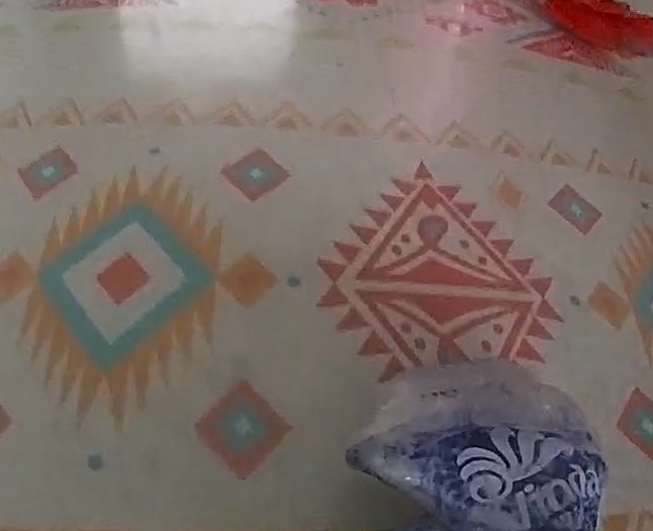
Question: Tell me: pixel (23, 165) or pixel (3, 366), which is nearer the camera?
Answer: pixel (3, 366)

Question: Using depth, how far is pixel (142, 245) from pixel (3, 366)? Roughly is fine.
Answer: 0.05 m

Question: What distance is pixel (14, 131) from the camera at? Roughly is fine.
Answer: 0.21 m

Question: Tell me the distance from the viewpoint to pixel (142, 245). Roughly is fine.
Answer: 0.18 m

Question: In this picture, how far from the camera is pixel (462, 134)? Roughly is fine.
Answer: 0.24 m

Question: What is the Euclidean distance between pixel (14, 131) and pixel (23, 165)? Roughly is fine.
Answer: 0.02 m

Question: I need the depth offset of pixel (397, 83) relative to pixel (68, 298), please. Roughly is fine.
Answer: 0.09 m

